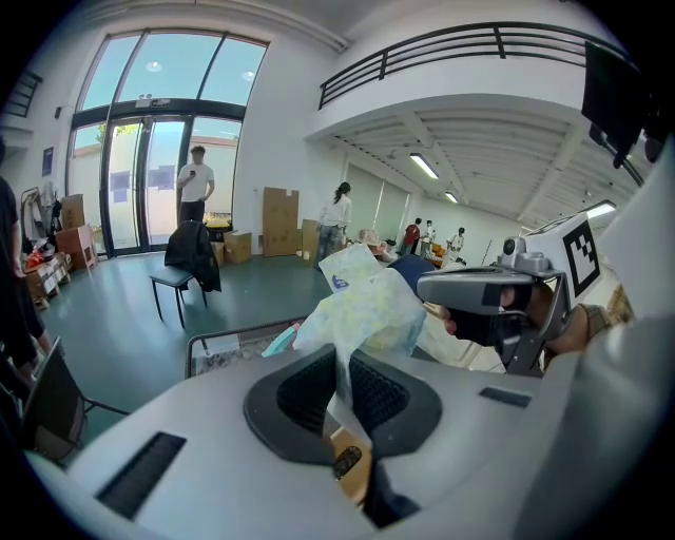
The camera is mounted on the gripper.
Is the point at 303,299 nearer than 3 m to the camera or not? yes
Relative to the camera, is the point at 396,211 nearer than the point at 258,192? no
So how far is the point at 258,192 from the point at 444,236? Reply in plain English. Roughly 6.02 m in a straight line.
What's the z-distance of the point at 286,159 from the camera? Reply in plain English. 2.55 m or so.
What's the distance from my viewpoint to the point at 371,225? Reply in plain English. Its depth is about 4.72 m.
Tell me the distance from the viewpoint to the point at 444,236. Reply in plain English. I'd estimate 5.19 m.
